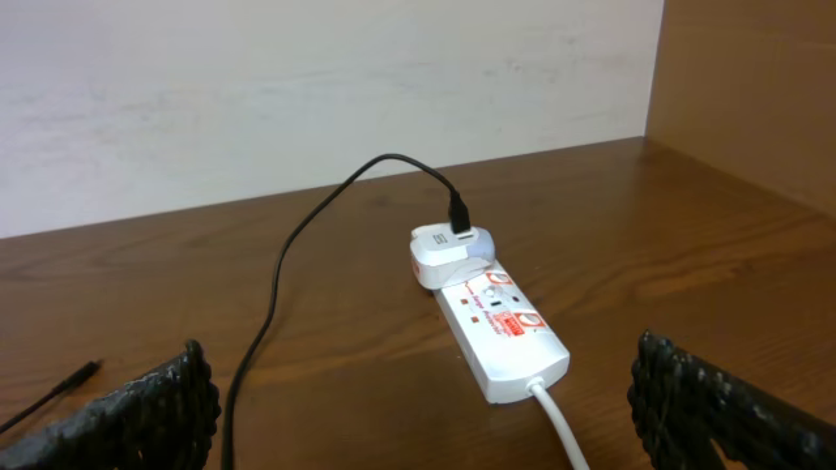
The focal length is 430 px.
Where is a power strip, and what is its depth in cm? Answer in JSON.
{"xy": [515, 351], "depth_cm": 28.6}
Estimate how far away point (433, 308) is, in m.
0.369
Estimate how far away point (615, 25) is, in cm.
61.6
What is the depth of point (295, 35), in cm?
52.0
